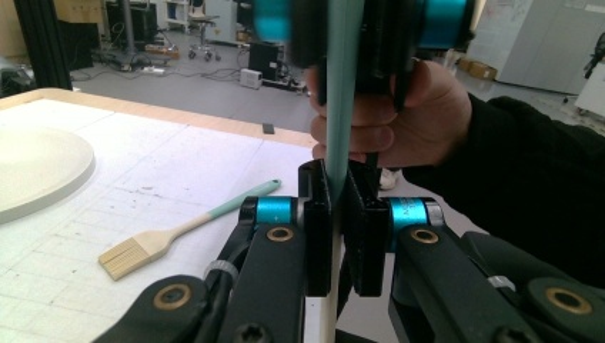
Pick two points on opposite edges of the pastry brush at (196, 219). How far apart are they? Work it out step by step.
Real size ≈ 18.9 cm
Endpoints: (105, 269), (271, 180)
Apparent size = √((271 - 105)² + (269 - 180)²) = 188 px
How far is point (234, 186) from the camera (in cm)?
36.8
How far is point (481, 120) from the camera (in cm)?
21.5
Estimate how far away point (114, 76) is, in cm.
277.5
